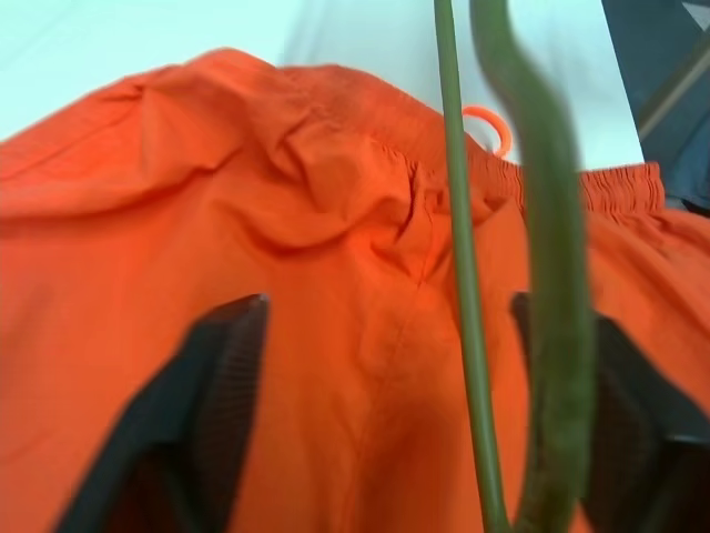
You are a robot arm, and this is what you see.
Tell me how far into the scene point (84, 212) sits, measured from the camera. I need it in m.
0.182
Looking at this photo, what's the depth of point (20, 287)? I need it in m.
0.170
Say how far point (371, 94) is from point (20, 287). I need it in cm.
16.7
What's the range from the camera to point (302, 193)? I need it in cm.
20.0
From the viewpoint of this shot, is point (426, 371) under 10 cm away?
no
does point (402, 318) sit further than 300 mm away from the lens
no
